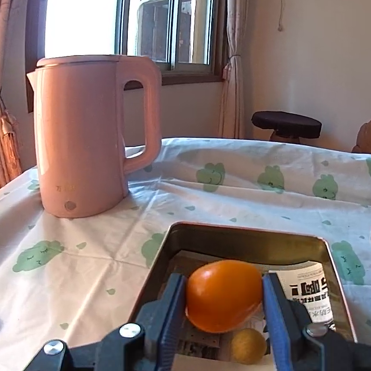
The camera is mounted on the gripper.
I need to know: is the pink kettle at pixel column 90, row 135 over 20 cm from the camera?
(A) No
(B) Yes
B
Say the depth of the metal tin tray at pixel column 248, row 233.
(A) 36 cm
(B) 24 cm
(C) 16 cm
B
the depth at the large orange fruit at pixel column 223, row 300?
(A) 14 cm
(B) 20 cm
(C) 7 cm
(D) 10 cm
D
From the camera, how far is the small yellow fruit at pixel column 247, row 345?
(A) 21 cm
(B) 15 cm
B
By what amount is the spot at column 362, row 255 deeper than the spot at column 308, row 335?
(A) 11 cm
(B) 33 cm
(C) 6 cm
(D) 19 cm
D
In terms of distance from the camera, does the spot at column 120, row 232 exceed the spot at column 181, row 114?
(A) No
(B) Yes
A
depth of the spot at column 315, row 108
(A) 223 cm
(B) 138 cm
(C) 85 cm
(D) 53 cm
A
